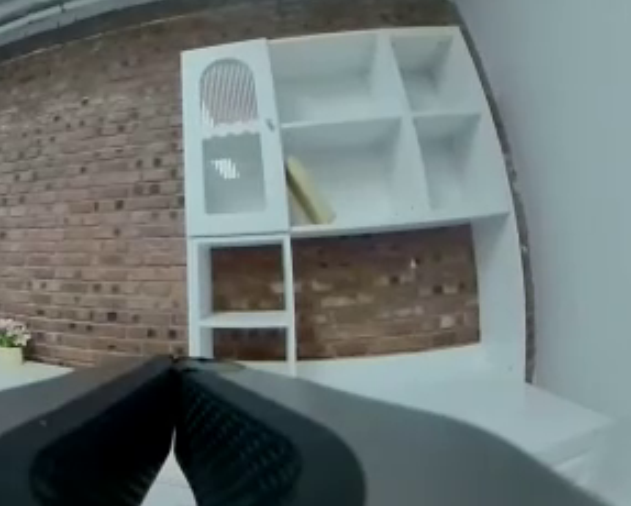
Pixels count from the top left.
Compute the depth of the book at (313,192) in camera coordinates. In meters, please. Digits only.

0.989

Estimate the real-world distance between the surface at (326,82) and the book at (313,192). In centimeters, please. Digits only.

52.3

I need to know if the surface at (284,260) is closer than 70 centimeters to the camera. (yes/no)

no

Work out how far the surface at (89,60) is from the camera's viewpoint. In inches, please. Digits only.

45.7

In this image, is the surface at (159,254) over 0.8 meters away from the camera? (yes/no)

yes

